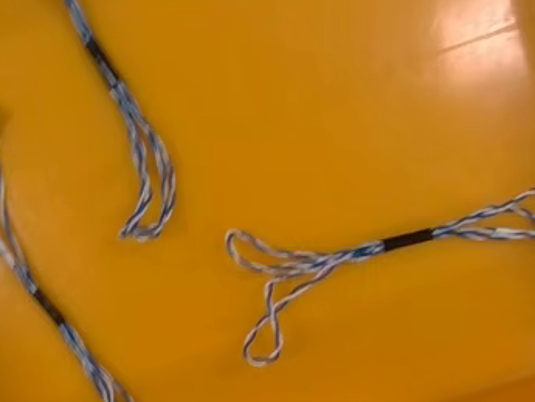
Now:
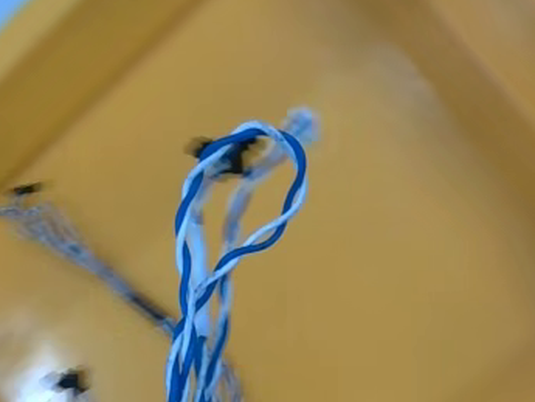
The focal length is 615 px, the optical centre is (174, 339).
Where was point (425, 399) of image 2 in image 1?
[370, 283]
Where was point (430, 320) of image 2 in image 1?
[410, 197]
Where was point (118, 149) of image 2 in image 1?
out of view
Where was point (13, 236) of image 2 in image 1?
out of view
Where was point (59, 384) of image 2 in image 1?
out of view
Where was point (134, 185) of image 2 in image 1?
out of view
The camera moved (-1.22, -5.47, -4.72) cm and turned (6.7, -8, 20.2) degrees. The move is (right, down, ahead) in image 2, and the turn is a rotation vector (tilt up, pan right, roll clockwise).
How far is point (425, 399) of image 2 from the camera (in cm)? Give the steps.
Match in image 1: (370, 283)
Lens distortion: small
Without the rotation = (370, 283) rotated by (-6.7, 8, -20.2) degrees = (444, 270)
Disparity in y = 270 - 399 = -129 px
Pixels from centre = 270 - 339 = -69 px
Depth = (focal length · move down - pixels from centre · move ahead) / disparity = (615 · (-5.47) - (-69) · (-4.72)) / (-129) = (-3364.05 - 325.68) / (-129) = -3689.73 / (-129) = 28.6 cm
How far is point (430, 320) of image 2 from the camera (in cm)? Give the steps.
Match in image 1: (410, 197)
Lens distortion: small
Without the rotation = (410, 197) rotated by (-6.7, 8, -20.2) degrees = (450, 174)
Disparity in y = 174 - 320 = -146 px
Pixels from centre = 174 - 339 = -165 px
Depth = (focal length · move down - pixels from centre · move ahead) / disparity = (615 · (-5.47) - (-165) · (-4.72)) / (-146) = (-3364.05 - 778.8) / (-146) = -4142.85 / (-146) = 28.4 cm
